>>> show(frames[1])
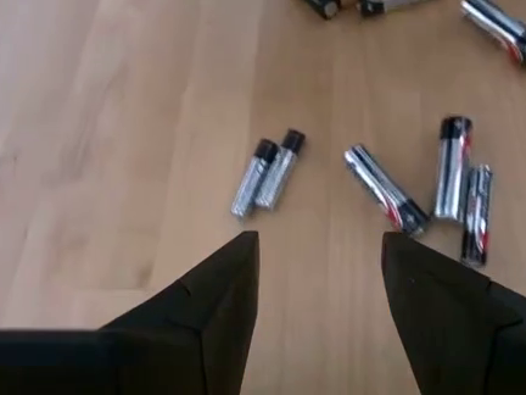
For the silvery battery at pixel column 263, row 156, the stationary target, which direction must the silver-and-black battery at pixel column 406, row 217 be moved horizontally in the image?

left

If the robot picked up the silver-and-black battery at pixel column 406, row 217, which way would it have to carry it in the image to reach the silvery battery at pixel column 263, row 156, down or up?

up

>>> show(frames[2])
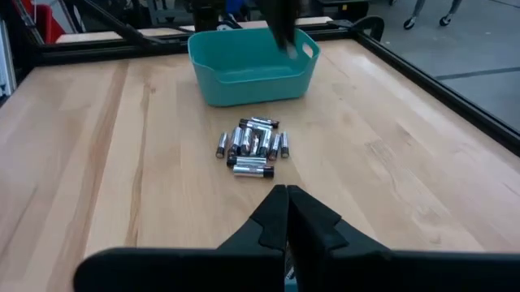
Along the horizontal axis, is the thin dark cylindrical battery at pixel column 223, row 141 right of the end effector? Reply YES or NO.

NO

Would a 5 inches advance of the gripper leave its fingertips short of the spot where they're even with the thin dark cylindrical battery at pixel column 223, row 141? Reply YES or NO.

YES

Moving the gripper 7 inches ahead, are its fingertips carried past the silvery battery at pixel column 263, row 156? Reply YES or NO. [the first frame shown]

YES

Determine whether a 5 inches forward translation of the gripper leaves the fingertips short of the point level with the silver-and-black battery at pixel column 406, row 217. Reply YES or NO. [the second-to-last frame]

NO

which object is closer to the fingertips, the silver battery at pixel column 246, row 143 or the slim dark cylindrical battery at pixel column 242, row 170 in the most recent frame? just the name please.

slim dark cylindrical battery

